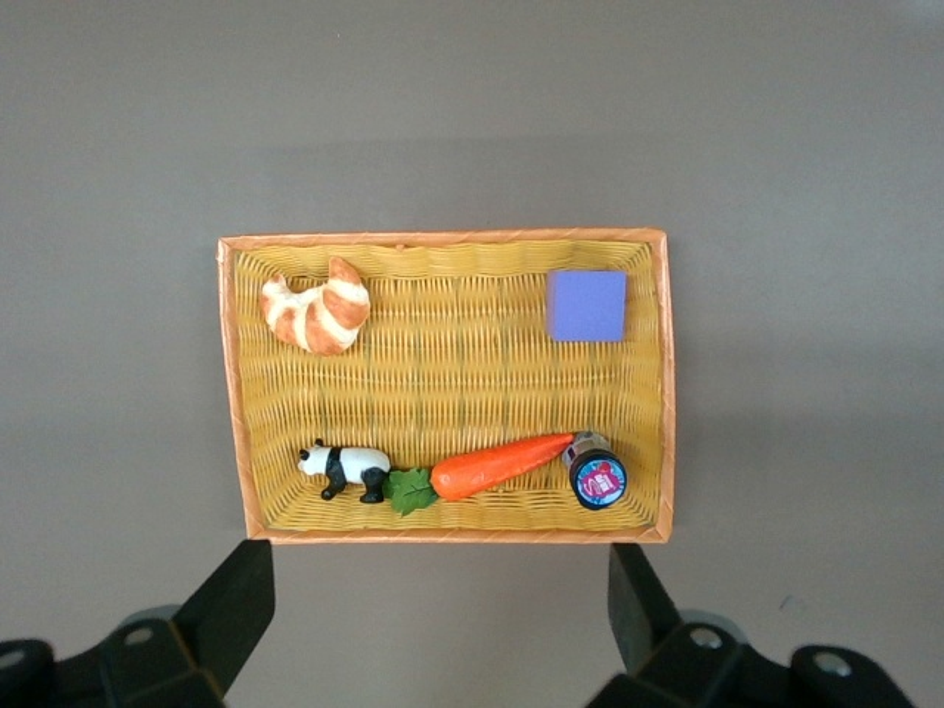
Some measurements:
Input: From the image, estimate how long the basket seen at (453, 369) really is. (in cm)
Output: roughly 39.6 cm
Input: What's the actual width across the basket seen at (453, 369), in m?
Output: roughly 0.278 m
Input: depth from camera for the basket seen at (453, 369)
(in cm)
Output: roughly 56.6 cm
